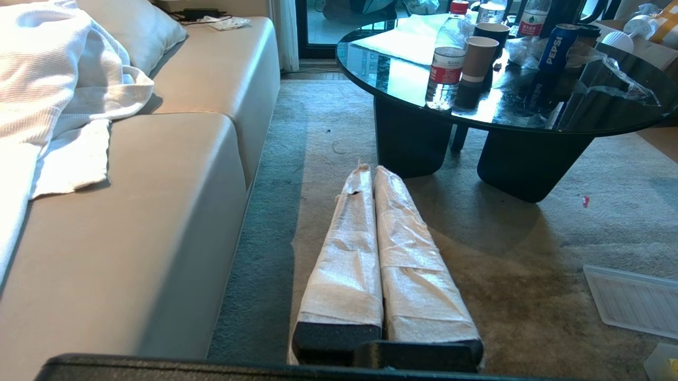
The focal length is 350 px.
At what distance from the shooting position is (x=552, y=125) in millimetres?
727

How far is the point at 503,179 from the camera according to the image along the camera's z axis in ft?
3.993

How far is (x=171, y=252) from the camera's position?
0.472 metres

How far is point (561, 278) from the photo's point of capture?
959mm

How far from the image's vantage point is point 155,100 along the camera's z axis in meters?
0.804

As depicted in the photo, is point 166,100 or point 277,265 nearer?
point 166,100

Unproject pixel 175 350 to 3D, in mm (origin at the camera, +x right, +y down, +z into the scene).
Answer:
(-222, 206, 473)

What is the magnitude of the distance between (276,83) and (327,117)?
33.8cm

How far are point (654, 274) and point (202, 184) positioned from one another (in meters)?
1.221

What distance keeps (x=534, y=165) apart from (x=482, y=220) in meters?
0.246

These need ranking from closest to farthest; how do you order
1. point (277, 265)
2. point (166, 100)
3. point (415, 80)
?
point (166, 100) → point (415, 80) → point (277, 265)

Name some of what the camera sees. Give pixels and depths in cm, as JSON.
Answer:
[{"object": "round black table", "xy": [476, 113], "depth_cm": 75.7}, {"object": "rug", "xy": [476, 254], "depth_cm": 102.2}]

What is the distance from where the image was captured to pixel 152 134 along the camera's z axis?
0.676 meters

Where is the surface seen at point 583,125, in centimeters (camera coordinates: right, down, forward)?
(52.6, -15.9, 73.0)

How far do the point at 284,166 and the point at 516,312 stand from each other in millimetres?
904

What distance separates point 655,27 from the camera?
5.102 ft

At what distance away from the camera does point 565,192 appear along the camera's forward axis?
49.08 inches

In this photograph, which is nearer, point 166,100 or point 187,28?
point 166,100
